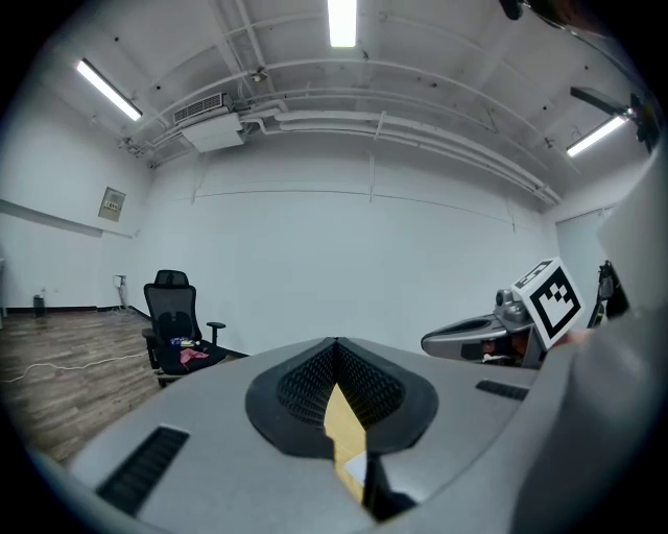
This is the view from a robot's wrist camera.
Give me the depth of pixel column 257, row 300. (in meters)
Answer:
Roughly 1.703 meters.
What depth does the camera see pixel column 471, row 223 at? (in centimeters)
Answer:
Roughly 175.7 centimeters.
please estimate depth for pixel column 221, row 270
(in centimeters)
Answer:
Roughly 174.3 centimeters.
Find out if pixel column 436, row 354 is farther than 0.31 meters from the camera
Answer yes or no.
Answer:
No.
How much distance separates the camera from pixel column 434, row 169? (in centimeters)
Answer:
Roughly 184.6 centimeters.
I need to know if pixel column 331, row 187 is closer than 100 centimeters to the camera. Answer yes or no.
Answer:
No.
